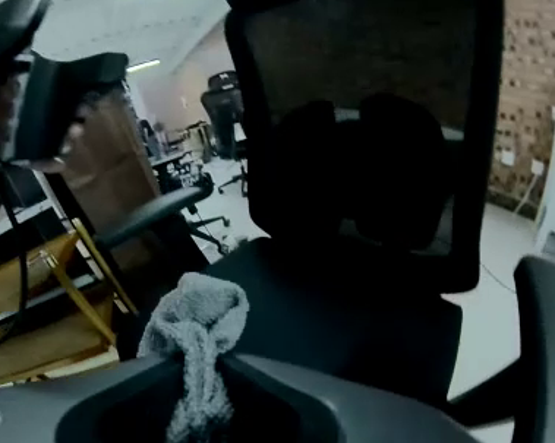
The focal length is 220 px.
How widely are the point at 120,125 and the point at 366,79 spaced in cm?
61.9

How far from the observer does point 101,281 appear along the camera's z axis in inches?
22.38

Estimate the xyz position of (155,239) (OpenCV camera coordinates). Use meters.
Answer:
(-0.430, 0.060, 0.707)

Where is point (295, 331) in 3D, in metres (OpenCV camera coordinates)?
(0.035, 0.173, 0.338)

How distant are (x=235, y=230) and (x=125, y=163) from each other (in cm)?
123.6

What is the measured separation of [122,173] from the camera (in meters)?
0.556

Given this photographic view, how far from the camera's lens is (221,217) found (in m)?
1.856

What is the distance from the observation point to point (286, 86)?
409 mm

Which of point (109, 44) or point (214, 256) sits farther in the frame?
point (109, 44)

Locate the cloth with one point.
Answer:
(194, 319)

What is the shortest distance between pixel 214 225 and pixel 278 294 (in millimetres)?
1571

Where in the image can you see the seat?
[325,293]

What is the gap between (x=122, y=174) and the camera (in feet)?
1.827

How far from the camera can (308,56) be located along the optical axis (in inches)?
14.21

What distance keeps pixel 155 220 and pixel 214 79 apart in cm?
193.1

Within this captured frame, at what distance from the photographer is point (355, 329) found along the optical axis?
33.4 centimetres

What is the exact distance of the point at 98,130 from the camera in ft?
1.554

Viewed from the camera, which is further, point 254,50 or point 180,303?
point 254,50
